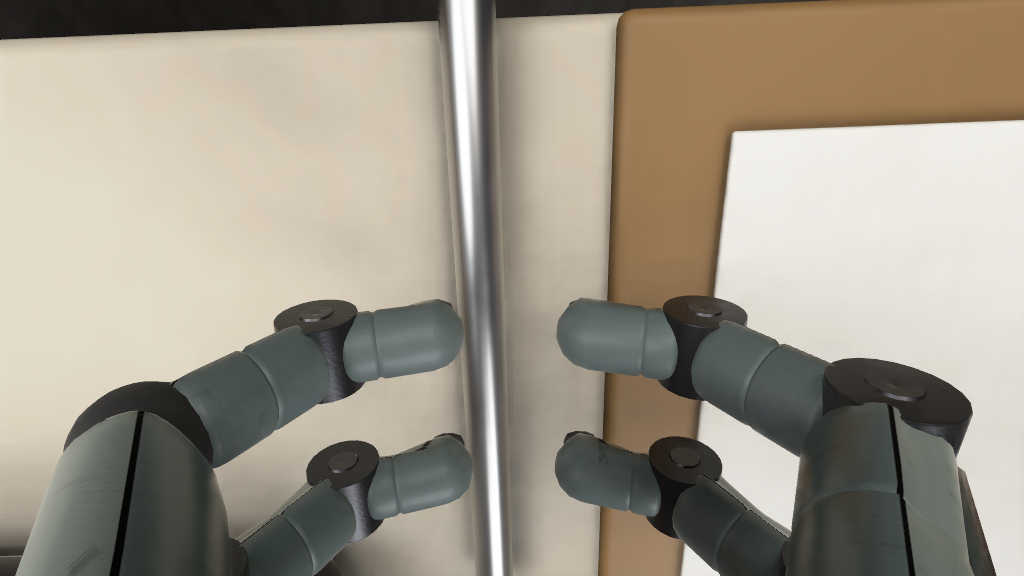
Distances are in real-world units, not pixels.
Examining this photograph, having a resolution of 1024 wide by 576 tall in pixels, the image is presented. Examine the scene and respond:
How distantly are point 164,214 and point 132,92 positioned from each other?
3.3 centimetres

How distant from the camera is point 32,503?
187 mm

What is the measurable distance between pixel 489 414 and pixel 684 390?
0.072 meters

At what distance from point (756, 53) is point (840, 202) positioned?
0.047 meters

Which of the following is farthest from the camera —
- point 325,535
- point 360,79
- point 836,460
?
point 360,79

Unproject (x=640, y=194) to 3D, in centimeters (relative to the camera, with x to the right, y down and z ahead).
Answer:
(3.6, -2.6, 14.0)

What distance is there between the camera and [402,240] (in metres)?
0.150

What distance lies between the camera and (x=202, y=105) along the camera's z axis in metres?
0.136

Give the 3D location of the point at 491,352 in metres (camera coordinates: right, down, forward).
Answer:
(-0.006, 0.019, 0.149)

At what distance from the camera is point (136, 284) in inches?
6.10

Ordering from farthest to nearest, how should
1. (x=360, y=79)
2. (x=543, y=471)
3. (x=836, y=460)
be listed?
(x=543, y=471)
(x=360, y=79)
(x=836, y=460)

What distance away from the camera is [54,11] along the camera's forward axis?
0.775m

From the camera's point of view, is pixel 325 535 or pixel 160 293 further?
pixel 160 293

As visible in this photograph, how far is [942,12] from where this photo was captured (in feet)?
0.404

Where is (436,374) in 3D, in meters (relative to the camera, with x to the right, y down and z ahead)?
(-0.025, 0.029, 0.167)

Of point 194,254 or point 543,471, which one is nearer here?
point 194,254

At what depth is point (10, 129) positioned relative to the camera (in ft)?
0.454

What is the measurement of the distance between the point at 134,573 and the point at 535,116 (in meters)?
0.123

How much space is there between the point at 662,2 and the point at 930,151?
76.1 centimetres

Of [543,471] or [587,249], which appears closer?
[587,249]

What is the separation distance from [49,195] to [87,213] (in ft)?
0.035

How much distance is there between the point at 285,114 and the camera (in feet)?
0.449

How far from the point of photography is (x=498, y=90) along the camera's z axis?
0.135 m
